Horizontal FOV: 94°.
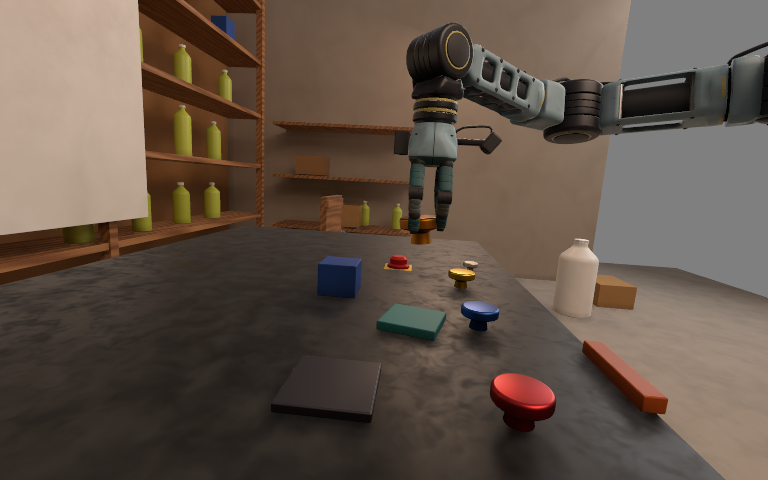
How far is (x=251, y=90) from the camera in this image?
12.758 feet

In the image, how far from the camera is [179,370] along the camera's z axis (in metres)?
0.38

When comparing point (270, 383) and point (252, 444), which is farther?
point (270, 383)

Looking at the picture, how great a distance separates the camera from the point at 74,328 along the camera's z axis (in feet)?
1.53

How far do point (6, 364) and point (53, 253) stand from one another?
1506 millimetres

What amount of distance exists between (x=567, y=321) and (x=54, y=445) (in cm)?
297.2

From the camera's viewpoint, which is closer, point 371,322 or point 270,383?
point 270,383

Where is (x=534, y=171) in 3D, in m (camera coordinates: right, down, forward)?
(1.579, -0.719, 3.761)

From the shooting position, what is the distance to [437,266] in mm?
942

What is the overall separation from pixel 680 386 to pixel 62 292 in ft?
8.29

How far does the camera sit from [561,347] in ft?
1.62

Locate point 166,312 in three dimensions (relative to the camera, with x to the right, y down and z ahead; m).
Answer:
(-0.325, 0.108, 0.536)

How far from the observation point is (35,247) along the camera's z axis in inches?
62.71

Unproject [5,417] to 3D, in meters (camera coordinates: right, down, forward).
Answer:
(-0.315, 0.148, 0.298)

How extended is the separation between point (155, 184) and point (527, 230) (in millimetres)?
3556

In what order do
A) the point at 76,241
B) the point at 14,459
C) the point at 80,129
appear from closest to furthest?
the point at 14,459, the point at 80,129, the point at 76,241

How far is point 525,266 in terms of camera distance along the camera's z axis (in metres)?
3.92

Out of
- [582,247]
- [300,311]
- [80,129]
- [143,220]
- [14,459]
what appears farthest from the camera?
[582,247]

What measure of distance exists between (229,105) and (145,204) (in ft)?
4.07

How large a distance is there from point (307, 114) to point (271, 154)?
0.59m

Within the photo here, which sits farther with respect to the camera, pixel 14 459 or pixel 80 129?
pixel 80 129

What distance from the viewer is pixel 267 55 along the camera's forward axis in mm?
3817

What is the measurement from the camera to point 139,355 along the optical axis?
40.9cm
